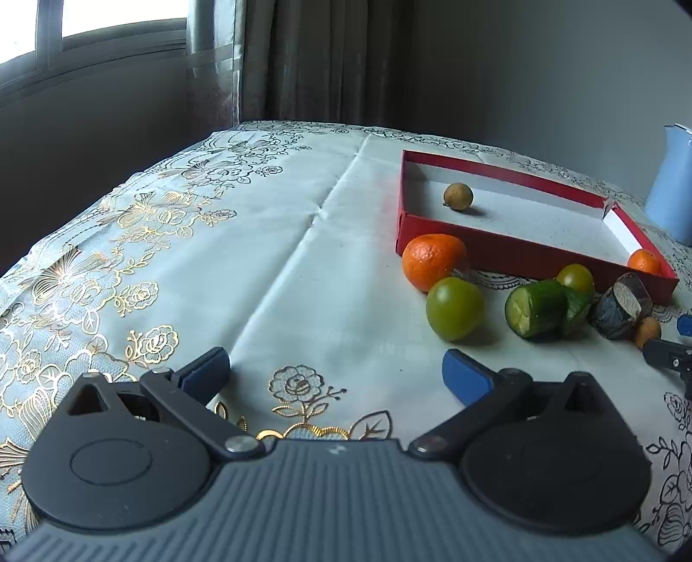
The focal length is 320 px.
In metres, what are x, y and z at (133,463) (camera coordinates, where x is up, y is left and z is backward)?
(-0.038, 0.041, -0.047)

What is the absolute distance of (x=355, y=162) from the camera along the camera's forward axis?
415 millimetres

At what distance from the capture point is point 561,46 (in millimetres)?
717

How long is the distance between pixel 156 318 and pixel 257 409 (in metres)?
0.091

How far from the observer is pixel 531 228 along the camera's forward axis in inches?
11.66

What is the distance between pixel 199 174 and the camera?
36.6 cm

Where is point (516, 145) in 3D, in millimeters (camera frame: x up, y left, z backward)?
(494, -689, -1029)

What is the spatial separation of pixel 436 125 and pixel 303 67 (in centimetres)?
70.0

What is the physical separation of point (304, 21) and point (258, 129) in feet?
1.141

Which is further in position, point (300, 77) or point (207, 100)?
point (300, 77)

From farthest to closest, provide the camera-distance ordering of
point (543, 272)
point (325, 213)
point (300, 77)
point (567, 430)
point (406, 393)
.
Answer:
point (300, 77) > point (325, 213) > point (543, 272) > point (406, 393) > point (567, 430)

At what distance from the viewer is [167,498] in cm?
4.0

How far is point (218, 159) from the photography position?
0.417 m

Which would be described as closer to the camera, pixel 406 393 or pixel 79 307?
pixel 406 393

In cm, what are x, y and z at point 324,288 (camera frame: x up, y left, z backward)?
(-0.9, 0.8, -20.6)

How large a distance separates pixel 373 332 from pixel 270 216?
0.155 m

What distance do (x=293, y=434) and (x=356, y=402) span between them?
0.032 m

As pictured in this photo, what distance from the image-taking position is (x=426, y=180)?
0.374 metres

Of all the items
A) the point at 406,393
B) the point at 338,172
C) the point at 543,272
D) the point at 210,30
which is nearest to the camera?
the point at 406,393

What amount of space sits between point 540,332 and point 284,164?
34.7cm

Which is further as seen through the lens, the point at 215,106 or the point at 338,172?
the point at 215,106

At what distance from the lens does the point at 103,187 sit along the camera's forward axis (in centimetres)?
60.7

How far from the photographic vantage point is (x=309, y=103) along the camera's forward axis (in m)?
0.791
